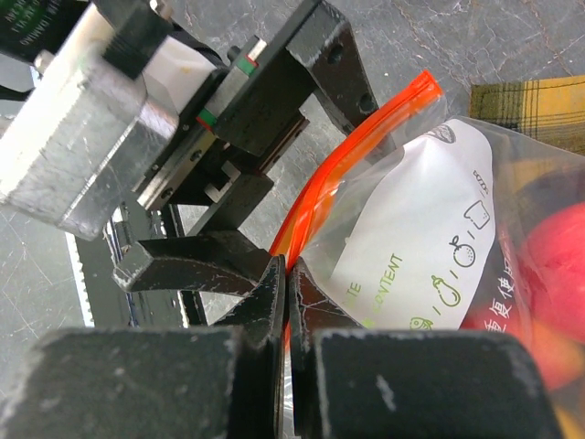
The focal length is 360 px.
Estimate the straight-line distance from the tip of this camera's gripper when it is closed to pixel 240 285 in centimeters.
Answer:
4.2

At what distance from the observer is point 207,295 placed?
1.097 ft

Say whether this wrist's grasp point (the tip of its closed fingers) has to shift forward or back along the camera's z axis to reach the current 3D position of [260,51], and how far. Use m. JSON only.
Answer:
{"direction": "back", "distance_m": 0.021}

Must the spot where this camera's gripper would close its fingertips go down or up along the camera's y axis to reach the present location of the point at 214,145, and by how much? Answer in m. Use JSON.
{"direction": "up", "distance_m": 0.051}

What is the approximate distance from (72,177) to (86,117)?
0.01 meters

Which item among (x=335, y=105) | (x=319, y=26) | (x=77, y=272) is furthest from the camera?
(x=77, y=272)

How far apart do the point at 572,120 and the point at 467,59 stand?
0.269ft

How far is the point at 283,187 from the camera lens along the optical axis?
1.015ft

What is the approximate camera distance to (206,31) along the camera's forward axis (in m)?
0.34

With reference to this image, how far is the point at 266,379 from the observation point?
0.05 metres

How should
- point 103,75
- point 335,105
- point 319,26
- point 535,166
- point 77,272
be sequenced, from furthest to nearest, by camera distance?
point 77,272 > point 535,166 > point 335,105 > point 319,26 > point 103,75

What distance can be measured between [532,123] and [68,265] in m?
0.45

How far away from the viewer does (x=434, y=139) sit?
144 mm

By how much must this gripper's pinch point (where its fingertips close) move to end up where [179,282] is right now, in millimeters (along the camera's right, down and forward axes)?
(-48, 10, 7)

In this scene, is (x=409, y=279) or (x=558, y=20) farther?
(x=558, y=20)

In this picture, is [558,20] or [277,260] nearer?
[277,260]

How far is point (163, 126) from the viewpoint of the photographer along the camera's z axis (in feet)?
0.28

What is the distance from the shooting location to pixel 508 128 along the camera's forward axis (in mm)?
250

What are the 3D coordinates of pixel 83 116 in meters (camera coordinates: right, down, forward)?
(-0.045, -0.022, 0.075)

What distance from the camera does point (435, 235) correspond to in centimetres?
13.6

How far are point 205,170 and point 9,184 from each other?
0.326ft

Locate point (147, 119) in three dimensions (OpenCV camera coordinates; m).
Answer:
(-0.033, -0.023, 0.082)

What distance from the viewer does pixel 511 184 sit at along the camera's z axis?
0.793 feet

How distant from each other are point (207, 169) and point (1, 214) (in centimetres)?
39.4

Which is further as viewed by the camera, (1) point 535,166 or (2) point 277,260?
(1) point 535,166

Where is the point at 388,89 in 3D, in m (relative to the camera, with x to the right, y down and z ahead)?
(0.076, -0.104, 0.281)

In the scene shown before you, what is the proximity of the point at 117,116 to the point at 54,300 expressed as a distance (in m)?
0.40
